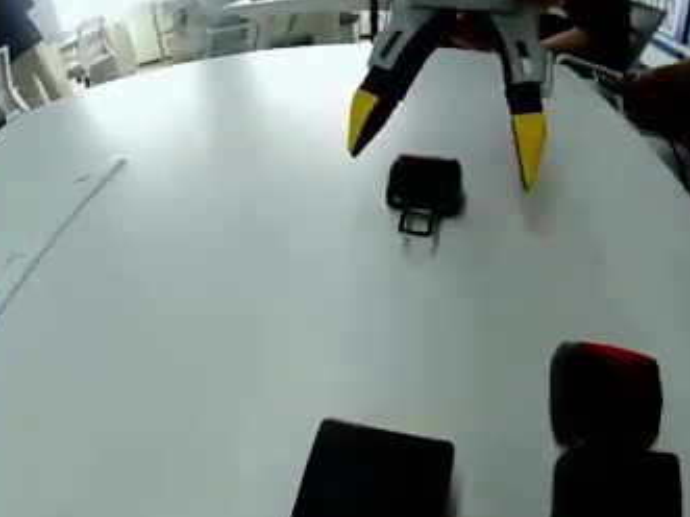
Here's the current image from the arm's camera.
Question: What is the range offset of the surface at (163, 294) behind the surface at (201, 365)? (in cm)
Answer: 4.3

Question: I'd like the distance from the camera to the surface at (228, 357). (in cm)
Answer: 21.5

Question: Estimate depth: the surface at (615, 345). (in cm)
Answer: 20.8

Question: Camera-to-surface at (28, 361) range? (in cm)
Answer: 22.2

Question: What is the depth value of the surface at (251, 445)? (in cm)
Answer: 17.7

Question: Estimate depth: the surface at (638, 142). (in cm)
Answer: 41.6

